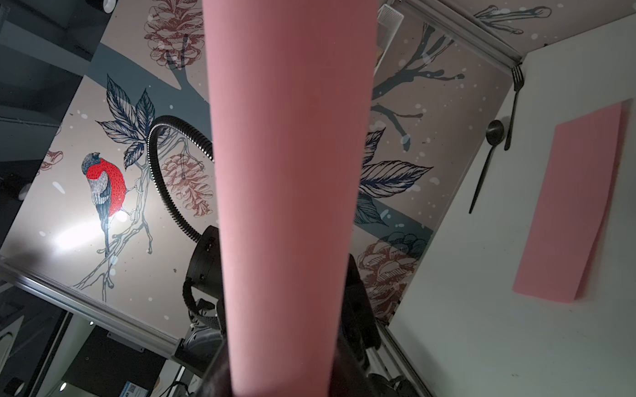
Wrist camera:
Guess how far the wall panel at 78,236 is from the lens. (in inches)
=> 27.8
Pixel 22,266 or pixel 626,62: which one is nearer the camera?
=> pixel 626,62
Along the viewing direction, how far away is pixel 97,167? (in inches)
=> 27.4
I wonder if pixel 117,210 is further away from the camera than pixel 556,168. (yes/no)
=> Yes
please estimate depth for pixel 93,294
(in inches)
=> 28.8
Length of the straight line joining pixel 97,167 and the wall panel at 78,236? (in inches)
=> 6.7
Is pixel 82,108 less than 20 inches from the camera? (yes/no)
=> No
